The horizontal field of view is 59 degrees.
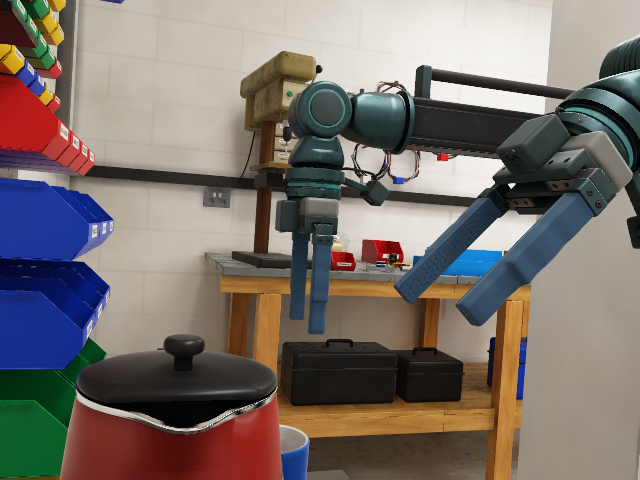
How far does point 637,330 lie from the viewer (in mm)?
1140

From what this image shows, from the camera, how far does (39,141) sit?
3.264 ft

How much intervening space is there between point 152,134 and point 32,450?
2239 millimetres

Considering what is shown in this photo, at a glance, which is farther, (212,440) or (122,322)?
(122,322)

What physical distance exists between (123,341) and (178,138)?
112.2cm

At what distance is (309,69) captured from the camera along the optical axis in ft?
7.794

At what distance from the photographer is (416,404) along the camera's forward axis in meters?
2.663

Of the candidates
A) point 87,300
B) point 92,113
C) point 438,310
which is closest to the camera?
point 87,300

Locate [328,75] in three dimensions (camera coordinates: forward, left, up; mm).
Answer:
(3267, -49, 946)

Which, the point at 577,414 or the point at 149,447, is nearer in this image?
the point at 149,447

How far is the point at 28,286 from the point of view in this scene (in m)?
1.188

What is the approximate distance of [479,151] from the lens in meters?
0.697

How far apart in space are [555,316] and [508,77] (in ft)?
8.559

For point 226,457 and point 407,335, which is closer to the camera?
point 226,457

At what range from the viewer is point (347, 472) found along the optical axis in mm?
2804

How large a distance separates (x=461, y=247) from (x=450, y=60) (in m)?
3.322

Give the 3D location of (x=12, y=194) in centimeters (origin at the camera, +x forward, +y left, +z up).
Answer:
(98.7, 53.4, 7.9)

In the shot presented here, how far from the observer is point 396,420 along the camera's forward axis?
99.90 inches

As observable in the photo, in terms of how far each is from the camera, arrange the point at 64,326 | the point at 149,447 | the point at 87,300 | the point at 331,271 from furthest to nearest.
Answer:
the point at 331,271
the point at 87,300
the point at 64,326
the point at 149,447

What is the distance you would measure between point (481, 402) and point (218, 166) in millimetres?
1831

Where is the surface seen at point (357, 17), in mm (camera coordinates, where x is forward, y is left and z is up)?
(3300, -218, 1293)

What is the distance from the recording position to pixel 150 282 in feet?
9.987

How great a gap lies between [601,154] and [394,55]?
10.514ft
